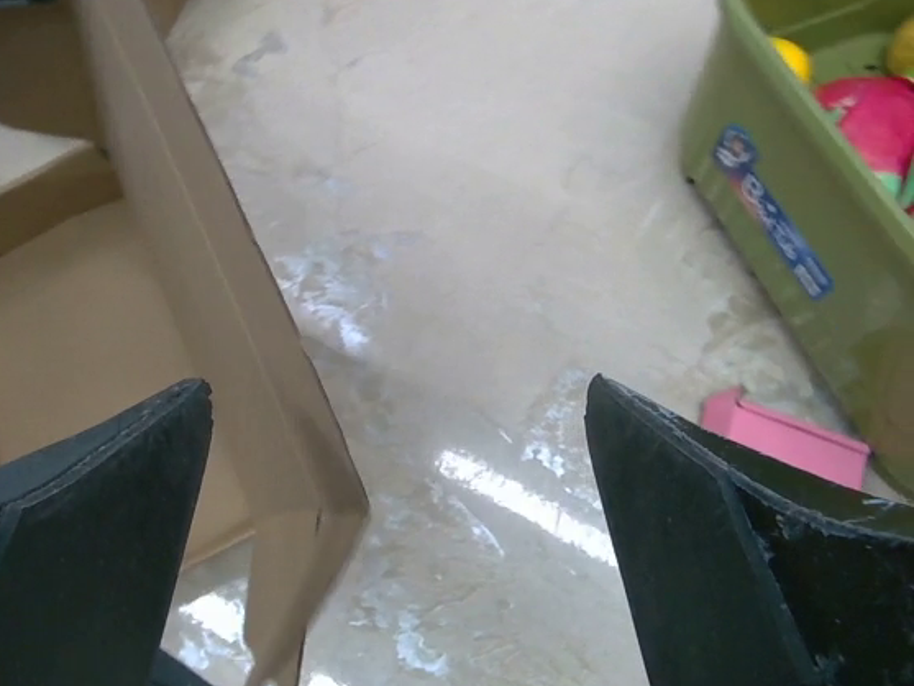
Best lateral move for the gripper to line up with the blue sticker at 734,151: right.
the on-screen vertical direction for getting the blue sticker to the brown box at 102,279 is down
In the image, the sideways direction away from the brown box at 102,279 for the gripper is right.
